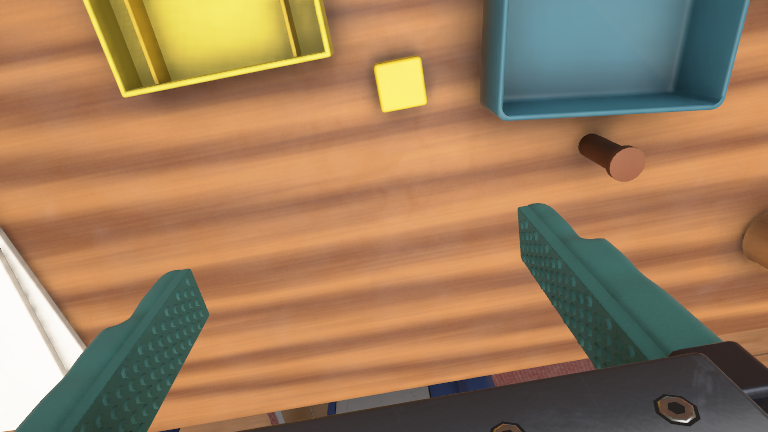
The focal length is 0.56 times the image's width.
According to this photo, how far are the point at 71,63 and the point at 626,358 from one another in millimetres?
400

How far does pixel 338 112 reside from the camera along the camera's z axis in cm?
35.3

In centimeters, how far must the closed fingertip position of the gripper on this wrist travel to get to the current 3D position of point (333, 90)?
22.8

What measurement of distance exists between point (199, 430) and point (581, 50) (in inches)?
64.82

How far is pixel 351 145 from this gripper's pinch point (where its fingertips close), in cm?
22.6

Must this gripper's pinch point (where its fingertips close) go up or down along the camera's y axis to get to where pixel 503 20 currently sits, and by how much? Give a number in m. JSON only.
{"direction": "up", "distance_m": 0.141}

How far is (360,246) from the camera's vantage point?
402 millimetres

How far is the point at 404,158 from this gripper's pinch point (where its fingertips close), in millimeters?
230

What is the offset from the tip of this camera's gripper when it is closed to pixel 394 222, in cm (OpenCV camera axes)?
(1.8, -1.0, 24.2)

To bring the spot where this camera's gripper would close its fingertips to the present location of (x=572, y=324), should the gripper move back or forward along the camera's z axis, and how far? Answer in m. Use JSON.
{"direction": "back", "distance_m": 0.040}

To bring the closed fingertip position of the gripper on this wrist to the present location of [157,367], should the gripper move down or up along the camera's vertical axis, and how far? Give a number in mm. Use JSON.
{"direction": "down", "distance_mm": 25}

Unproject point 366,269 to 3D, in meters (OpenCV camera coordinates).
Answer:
(-0.016, 0.050, 0.411)

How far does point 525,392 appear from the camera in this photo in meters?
0.061

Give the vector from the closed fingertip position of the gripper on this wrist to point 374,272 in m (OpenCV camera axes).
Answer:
(0.000, 0.037, 0.261)

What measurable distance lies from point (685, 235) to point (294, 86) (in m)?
0.376

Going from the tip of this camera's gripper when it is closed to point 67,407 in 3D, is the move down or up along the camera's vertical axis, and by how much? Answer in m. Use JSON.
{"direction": "down", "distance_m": 0.025}

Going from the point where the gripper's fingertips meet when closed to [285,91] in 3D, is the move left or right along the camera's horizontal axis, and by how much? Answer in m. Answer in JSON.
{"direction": "left", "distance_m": 0.068}

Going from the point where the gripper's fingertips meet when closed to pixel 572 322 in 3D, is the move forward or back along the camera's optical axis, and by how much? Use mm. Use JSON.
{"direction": "back", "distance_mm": 40}

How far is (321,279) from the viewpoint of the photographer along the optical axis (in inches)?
16.28

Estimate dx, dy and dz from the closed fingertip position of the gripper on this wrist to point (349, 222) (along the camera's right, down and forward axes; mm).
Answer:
(-22, -10, 240)
